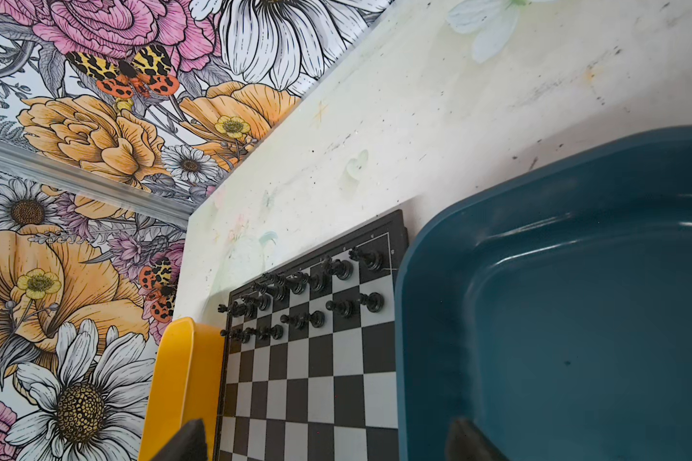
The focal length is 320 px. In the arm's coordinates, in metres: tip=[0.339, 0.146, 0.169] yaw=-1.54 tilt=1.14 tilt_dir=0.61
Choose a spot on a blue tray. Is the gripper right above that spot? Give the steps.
Blue tray: at (624, 347)
Where the gripper would land: (526, 417)
Gap right in the image ~ 0.053 m
Gap up in the image ~ 0.032 m
Image right, in the arm's axes = (cos(yaw), sin(yaw)) = (cos(-1.54), sin(-1.54)) = (0.031, -1.000)
Image up, in the arm's axes = (-sin(yaw), cos(yaw)) = (1.000, 0.031)
Move = gap right * image right + gap up * image up = 0.053 * (0.031, -1.000) + 0.032 * (1.000, 0.031) = (0.034, -0.052) m
Target = tip + move = (0.339, 0.146) + (0.034, -0.052) = (0.373, 0.094) m
Length of the move = sqrt(0.034**2 + (-0.052)**2) = 0.062 m
Lined up (within 0.02 m)? 0.062 >= 0.02, so no
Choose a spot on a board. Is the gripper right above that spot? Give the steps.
Board: at (307, 398)
Where the gripper would land: (526, 417)
Gap right in the image ~ -0.185 m
Gap up in the image ~ 0.011 m
Image right, in the arm's axes = (cos(yaw), sin(yaw)) = (cos(-1.54), sin(-1.54)) = (0.031, -1.000)
Image up, in the arm's axes = (-sin(yaw), cos(yaw)) = (1.000, 0.031)
Move = gap right * image right + gap up * image up = -0.185 * (0.031, -1.000) + 0.011 * (1.000, 0.031) = (0.005, 0.185) m
Target = tip + move = (0.339, 0.146) + (0.005, 0.185) = (0.344, 0.331) m
Length of the move = sqrt(0.005**2 + 0.185**2) = 0.185 m
Lined up (within 0.02 m)? 0.185 >= 0.02, so no
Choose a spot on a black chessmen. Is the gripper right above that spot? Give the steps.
Black chessmen: at (298, 287)
Where the gripper would land: (526, 417)
Gap right in the image ~ -0.198 m
Gap up in the image ~ 0.116 m
Image right, in the arm's axes = (cos(yaw), sin(yaw)) = (cos(-1.54), sin(-1.54)) = (0.031, -1.000)
Image up, in the arm's axes = (-sin(yaw), cos(yaw)) = (1.000, 0.031)
Move = gap right * image right + gap up * image up = -0.198 * (0.031, -1.000) + 0.116 * (1.000, 0.031) = (0.110, 0.202) m
Target = tip + move = (0.339, 0.146) + (0.110, 0.202) = (0.449, 0.348) m
Length of the move = sqrt(0.110**2 + 0.202**2) = 0.230 m
Lined up (within 0.02 m)? 0.230 >= 0.02, so no
